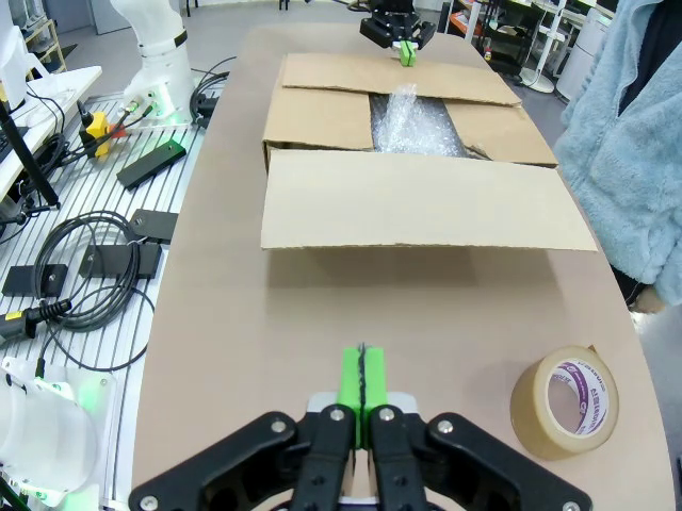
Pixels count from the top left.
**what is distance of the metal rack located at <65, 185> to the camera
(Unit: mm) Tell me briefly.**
The range from the camera to the metal rack located at <65, 185> is 677 mm.

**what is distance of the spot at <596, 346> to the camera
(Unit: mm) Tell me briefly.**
The range from the camera to the spot at <596, 346> is 383 mm.

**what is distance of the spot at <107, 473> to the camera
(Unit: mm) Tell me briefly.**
The range from the camera to the spot at <107, 473> is 388 mm.

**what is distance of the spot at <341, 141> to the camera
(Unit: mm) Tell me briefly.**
The range from the camera to the spot at <341, 141> is 399 mm.

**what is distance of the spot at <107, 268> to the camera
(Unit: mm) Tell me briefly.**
The range from the camera to the spot at <107, 268> is 553 mm.

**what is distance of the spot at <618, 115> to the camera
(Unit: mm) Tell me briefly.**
The range from the camera to the spot at <618, 115> is 499 mm.

